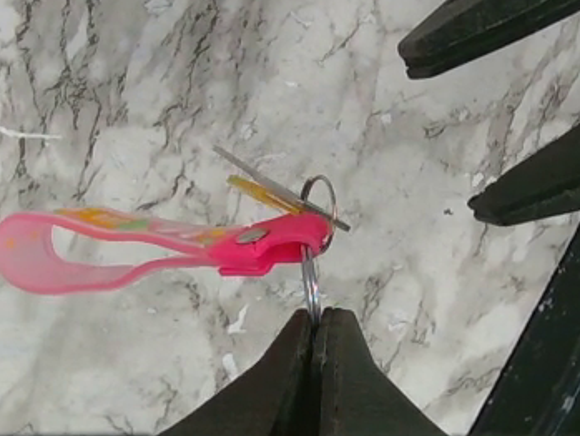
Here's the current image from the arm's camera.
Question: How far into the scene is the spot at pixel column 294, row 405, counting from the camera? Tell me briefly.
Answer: It's about 9.0 cm away.

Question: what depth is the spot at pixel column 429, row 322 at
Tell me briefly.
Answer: 37.6 cm or so.

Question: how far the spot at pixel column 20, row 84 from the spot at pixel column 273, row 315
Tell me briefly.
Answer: They're about 16.1 cm apart.

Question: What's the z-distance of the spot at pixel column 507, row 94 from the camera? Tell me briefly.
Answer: Approximately 35.5 cm.

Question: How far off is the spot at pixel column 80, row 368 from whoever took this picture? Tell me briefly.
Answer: Close to 32.3 cm.

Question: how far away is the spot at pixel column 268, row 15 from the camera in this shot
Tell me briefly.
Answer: I'd say 30.9 cm.

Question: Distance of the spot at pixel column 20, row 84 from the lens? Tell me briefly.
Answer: Estimated at 28.7 cm.

